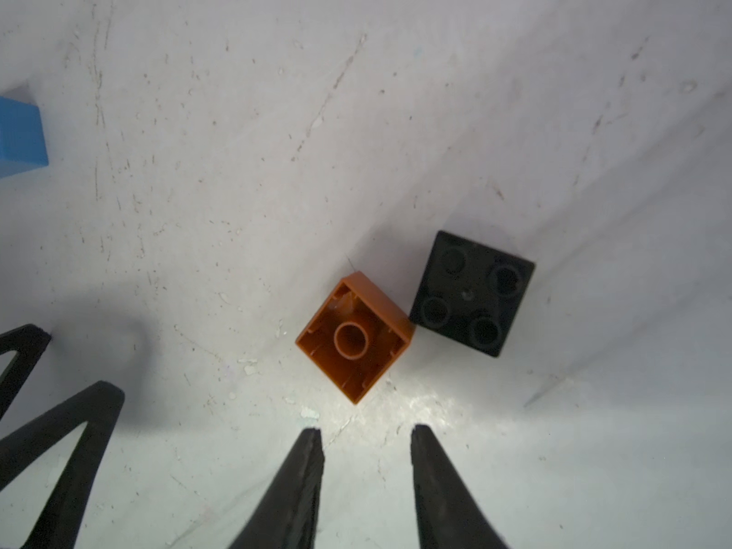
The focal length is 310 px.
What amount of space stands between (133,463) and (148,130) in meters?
0.182

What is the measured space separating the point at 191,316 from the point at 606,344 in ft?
0.603

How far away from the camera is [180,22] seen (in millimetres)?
141

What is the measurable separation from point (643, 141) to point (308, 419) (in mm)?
165

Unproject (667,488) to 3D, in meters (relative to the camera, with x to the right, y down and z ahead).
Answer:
(0.106, 0.070, 0.110)

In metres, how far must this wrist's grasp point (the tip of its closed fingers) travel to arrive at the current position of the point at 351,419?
0.049

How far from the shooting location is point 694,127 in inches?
3.77

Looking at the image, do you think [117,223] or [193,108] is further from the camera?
[117,223]

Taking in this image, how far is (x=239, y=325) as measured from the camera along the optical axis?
15.3 centimetres

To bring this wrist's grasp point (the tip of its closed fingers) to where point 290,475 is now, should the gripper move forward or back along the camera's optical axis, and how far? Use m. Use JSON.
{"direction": "back", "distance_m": 0.022}

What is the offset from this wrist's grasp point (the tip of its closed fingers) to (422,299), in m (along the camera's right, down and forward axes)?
(0.019, -0.041, 0.009)

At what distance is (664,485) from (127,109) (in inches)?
10.84

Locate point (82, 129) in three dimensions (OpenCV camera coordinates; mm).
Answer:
(-156, -74, 166)

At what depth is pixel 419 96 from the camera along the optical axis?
11.7cm

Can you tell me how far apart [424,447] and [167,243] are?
15.3 centimetres

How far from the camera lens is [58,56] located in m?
0.164

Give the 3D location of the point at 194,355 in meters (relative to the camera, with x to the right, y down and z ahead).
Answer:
(-0.091, 0.040, 0.164)

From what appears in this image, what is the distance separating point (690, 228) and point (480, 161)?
0.224 feet

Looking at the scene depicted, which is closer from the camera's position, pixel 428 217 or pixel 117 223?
pixel 428 217

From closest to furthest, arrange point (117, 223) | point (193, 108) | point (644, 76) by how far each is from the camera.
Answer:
point (644, 76) → point (193, 108) → point (117, 223)

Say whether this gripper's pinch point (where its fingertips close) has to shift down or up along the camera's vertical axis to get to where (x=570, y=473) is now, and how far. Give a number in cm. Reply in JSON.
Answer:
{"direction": "down", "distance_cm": 2.1}

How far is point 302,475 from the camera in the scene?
0.074 m

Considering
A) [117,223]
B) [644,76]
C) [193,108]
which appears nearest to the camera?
[644,76]

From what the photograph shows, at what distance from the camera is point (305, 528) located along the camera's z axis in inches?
3.19

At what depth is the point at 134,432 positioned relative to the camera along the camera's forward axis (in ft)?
0.606

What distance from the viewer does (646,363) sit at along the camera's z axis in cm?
10.7

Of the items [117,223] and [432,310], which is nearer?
[432,310]
